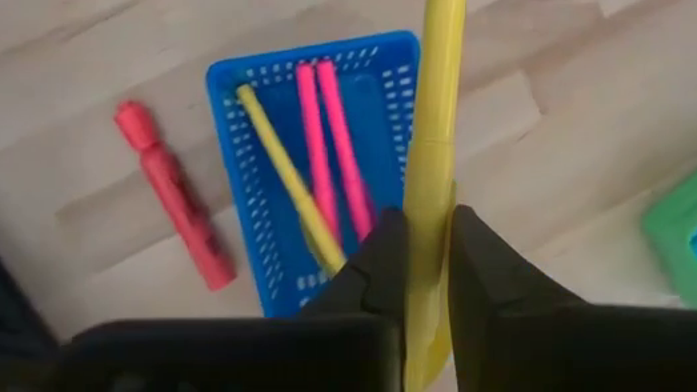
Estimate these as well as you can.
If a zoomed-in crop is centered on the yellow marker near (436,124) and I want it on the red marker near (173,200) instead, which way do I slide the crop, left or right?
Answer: Left.
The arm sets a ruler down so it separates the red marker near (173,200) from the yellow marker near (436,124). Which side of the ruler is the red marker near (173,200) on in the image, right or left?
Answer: Left.
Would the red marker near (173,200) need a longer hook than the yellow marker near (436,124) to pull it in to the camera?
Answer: Yes.
